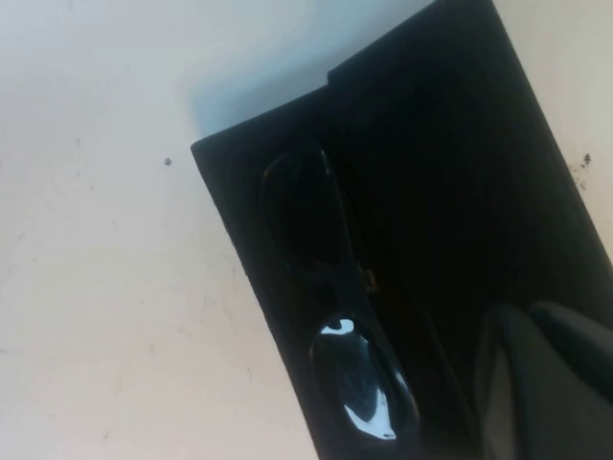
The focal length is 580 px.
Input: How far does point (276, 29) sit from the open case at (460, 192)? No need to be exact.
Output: 12 cm.
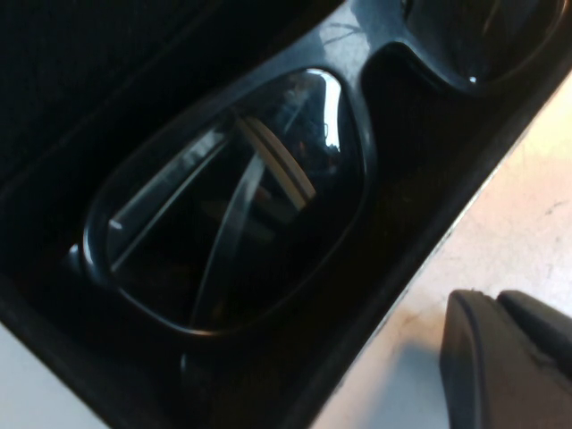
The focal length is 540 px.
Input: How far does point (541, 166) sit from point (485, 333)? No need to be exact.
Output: 4 cm.
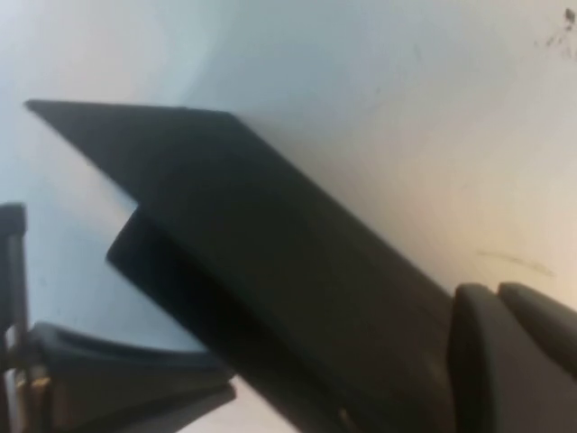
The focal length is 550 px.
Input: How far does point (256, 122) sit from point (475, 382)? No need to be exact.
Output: 15 cm.
